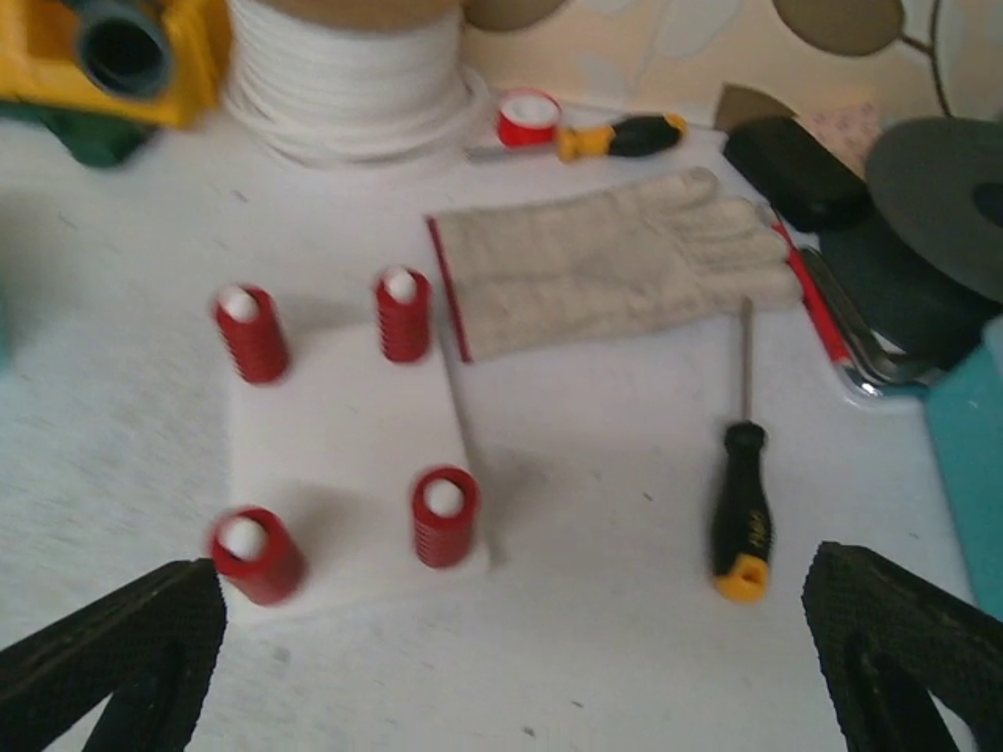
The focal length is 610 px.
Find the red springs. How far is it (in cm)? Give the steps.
Position in the image: (444, 517)
Edge pixels: (414, 517), (475, 517)
Size in the image = 475 - 414 = 61 px
True size ≈ 2.5 cm
Depth = focal length × true size / size in the image = 610 × 2.5 / 61 = 25.0 cm
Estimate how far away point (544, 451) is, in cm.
34.7
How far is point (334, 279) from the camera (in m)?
0.405
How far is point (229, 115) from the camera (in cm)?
48.9
